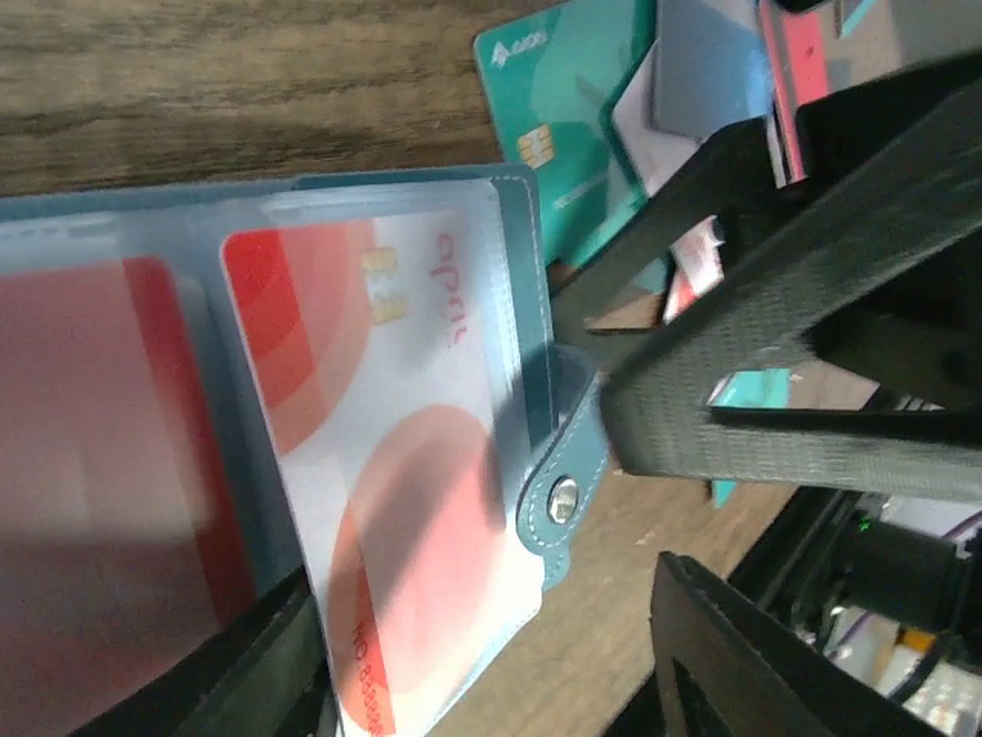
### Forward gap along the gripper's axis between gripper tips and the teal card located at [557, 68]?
88mm

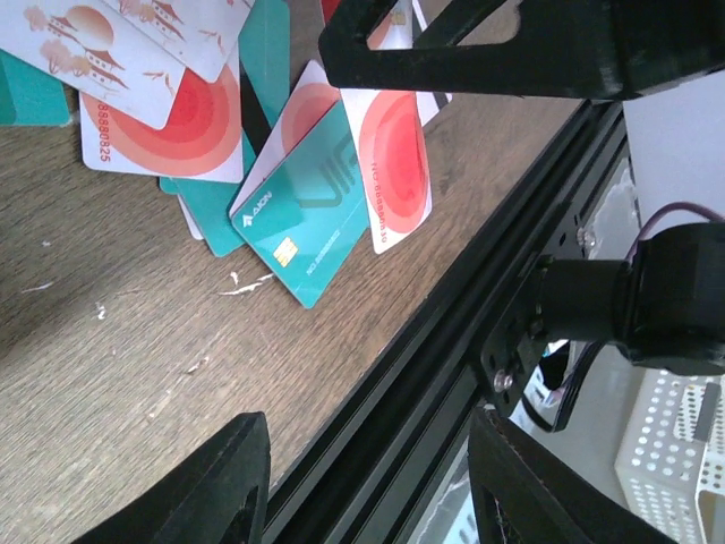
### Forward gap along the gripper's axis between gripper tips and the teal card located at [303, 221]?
114mm

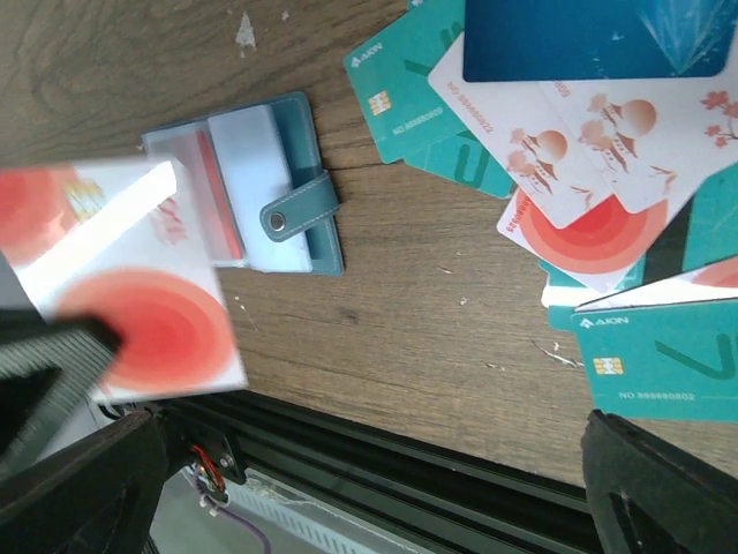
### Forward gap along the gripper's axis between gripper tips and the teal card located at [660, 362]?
80mm

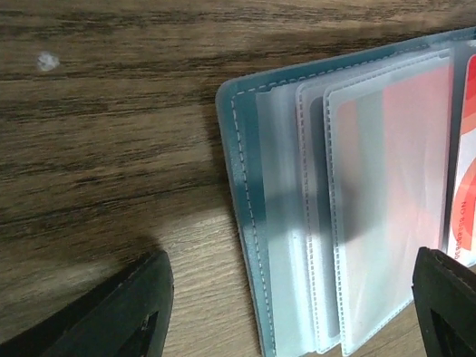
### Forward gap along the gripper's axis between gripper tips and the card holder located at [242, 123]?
9mm

